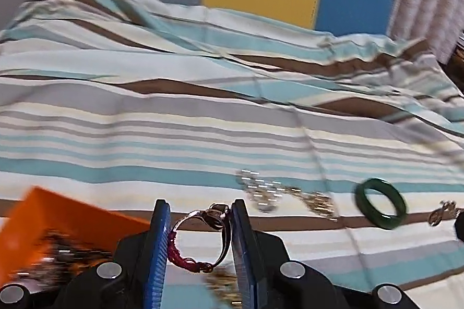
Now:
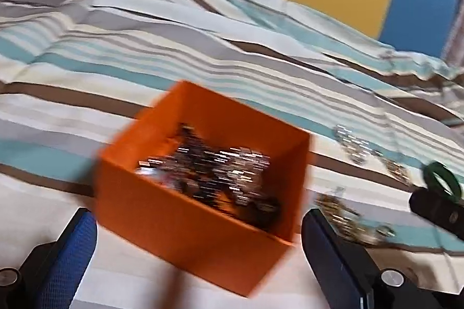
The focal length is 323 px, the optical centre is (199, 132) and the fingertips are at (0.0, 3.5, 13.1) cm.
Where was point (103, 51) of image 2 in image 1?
out of view
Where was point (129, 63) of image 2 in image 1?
[11, 148]
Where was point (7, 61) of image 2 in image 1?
out of view
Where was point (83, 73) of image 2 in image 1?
out of view
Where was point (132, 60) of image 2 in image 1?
[13, 144]
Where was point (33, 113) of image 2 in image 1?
out of view
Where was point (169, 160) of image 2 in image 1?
[37, 270]
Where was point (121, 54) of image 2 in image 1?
[4, 139]
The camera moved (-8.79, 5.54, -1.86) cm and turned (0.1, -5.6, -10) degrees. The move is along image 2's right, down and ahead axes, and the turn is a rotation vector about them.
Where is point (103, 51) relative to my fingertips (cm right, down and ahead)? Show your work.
In image 1: out of view, so can't triangulate
Depth ≈ 31.8 cm
Right of the camera ≈ -10.0 cm
Down from the camera ≈ -8.4 cm
Offset = (right, down, depth) - fingertips = (-10.0, -8.4, 31.8) - (0.0, 3.5, 13.1) = (-10.0, -11.9, 18.7) cm
Would closing now pinch that exact spot? no
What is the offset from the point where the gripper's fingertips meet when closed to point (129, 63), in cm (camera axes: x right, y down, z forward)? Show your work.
In image 1: (11, 148)
Lens distortion: too large to triangulate
Depth ≈ 31.4 cm
Right of the camera ≈ -7.1 cm
Down from the camera ≈ -6.9 cm
Offset = (right, down, depth) - fingertips = (-7.1, -6.9, 31.4) - (0.0, 3.5, 13.1) = (-7.1, -10.4, 18.3) cm
Would closing now pinch that exact spot? no
